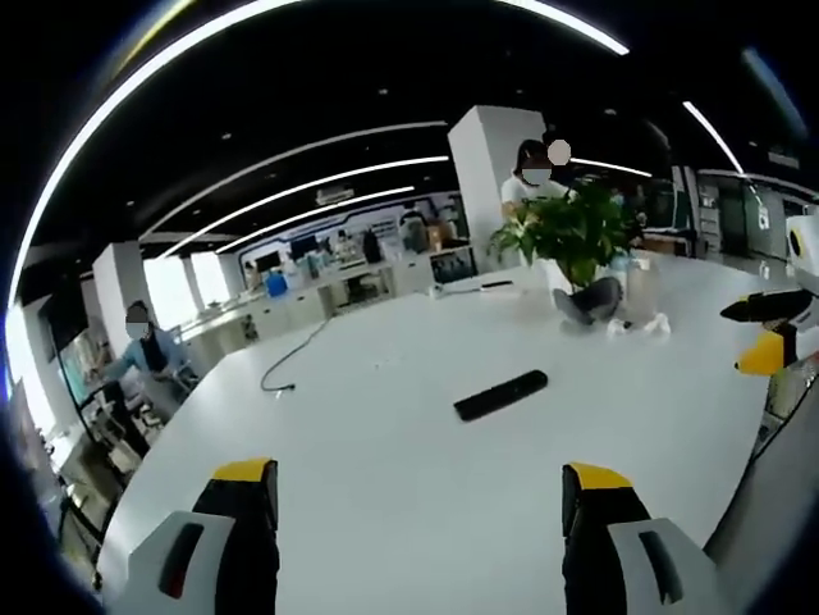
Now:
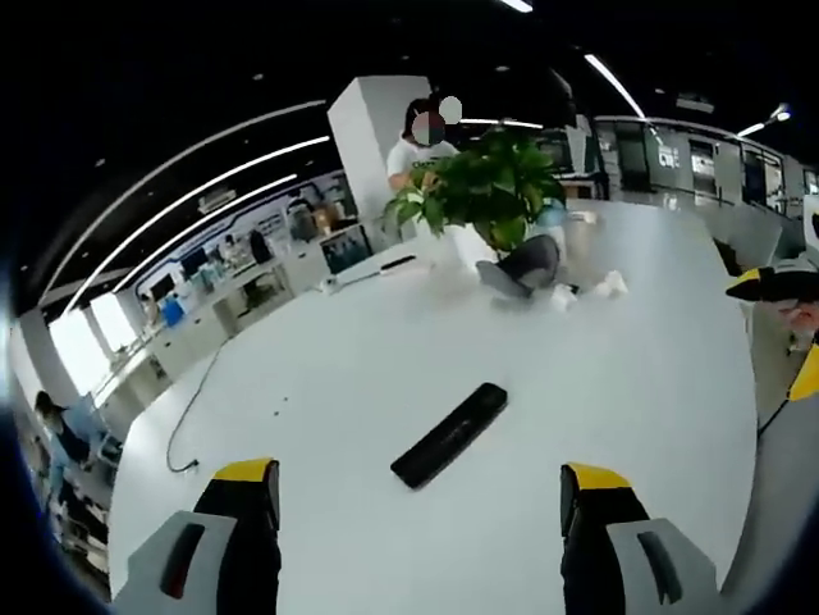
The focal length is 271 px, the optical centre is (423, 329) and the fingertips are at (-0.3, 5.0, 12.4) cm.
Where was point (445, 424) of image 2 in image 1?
[501, 387]
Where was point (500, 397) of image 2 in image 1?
[542, 381]
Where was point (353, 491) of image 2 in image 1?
[420, 416]
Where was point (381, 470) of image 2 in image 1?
[446, 407]
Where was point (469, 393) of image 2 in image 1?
[522, 373]
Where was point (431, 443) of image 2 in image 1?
[487, 396]
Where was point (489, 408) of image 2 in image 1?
[534, 384]
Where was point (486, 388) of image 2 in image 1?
[535, 373]
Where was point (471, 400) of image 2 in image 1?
[523, 377]
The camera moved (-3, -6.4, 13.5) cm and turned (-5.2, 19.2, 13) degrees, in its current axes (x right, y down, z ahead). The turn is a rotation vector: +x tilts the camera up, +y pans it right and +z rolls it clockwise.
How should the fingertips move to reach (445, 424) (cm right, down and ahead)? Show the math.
Same point in image 1: (501, 387)
Lens distortion: small
Corrected for the turn = (501, 387) rotated by (5.2, -19.2, -13) degrees = (416, 352)
Shift in y = 352 − 424 = -72 px
Pixels from centre = 352 − 329 = 23 px
Depth = (focal length × move down − pixels from centre × move ahead) / shift = (271 × (-6.4) − 23 × 13.5) / (-72) = (-1734.4 − 310.5) / (-72) = -2044.9 / (-72) = 28.4 cm
Right of the camera ≈ 2.4 cm
Down from the camera ≈ 10.4 cm
From the fingertips = (right, down, depth) − fingertips = (2.4, 10.4, 28.4) − (-0.3, 5.0, 12.4) = (2.7, 5.4, 16.0) cm
Between the fingers? no
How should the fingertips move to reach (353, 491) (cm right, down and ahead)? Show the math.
Same point in image 1: (420, 416)
Lens distortion: too large to triangulate
Depth ≈ 24.4 cm
Right of the camera ≈ -7.4 cm
Down from the camera ≈ 17.2 cm
From the fingertips = (right, down, depth) − fingertips = (-7.4, 17.2, 24.4) − (-0.3, 5.0, 12.4) = (-7.1, 12.2, 12.0) cm
Between the fingers? no
